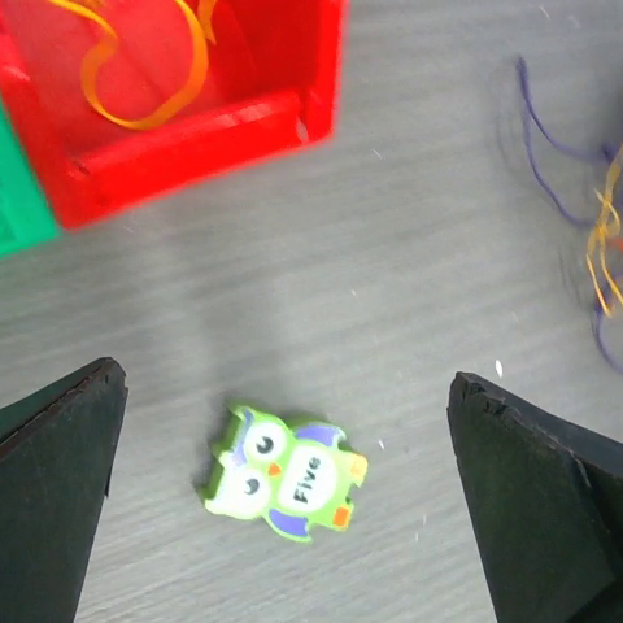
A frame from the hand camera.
The breadth of the green owl toy is about seven centimetres.
The distance from the camera to the red bin is twenty-two centimetres.
